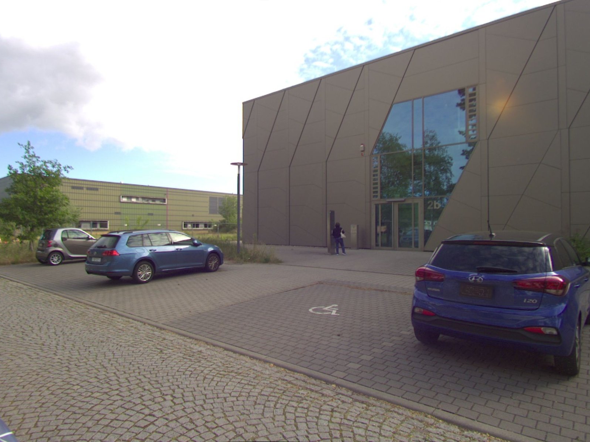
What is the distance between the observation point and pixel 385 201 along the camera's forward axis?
767 inches

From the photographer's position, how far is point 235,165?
53.9ft

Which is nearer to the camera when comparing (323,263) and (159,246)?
(159,246)

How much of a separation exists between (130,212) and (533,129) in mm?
73212

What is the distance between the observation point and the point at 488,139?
16.7 metres

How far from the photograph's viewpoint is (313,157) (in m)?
22.2

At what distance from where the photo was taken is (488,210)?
54.6ft

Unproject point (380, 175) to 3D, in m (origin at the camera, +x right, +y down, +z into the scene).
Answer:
(4.45, -2.33, 19.68)

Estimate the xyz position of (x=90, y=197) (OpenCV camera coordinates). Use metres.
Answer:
(-39.28, -4.28, 67.92)

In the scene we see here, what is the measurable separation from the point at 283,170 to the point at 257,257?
32.1 ft

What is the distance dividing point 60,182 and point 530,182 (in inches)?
847

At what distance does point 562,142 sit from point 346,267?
32.8ft

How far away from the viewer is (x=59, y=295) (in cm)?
876

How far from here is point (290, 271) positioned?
40.0ft

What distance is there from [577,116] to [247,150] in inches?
696

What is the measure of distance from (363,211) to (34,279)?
598 inches

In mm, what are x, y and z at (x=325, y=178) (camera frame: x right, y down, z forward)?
(1723, -2400, 21622)

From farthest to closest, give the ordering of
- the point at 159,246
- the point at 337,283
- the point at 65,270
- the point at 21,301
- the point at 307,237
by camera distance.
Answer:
the point at 307,237
the point at 65,270
the point at 159,246
the point at 337,283
the point at 21,301

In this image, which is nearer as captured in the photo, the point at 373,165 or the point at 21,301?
the point at 21,301

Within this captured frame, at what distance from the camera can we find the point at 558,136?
15220 mm

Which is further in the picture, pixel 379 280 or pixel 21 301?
pixel 379 280

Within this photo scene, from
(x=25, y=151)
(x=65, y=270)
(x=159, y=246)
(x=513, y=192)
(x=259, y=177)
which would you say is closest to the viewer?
(x=159, y=246)

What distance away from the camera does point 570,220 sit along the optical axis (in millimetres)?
14959
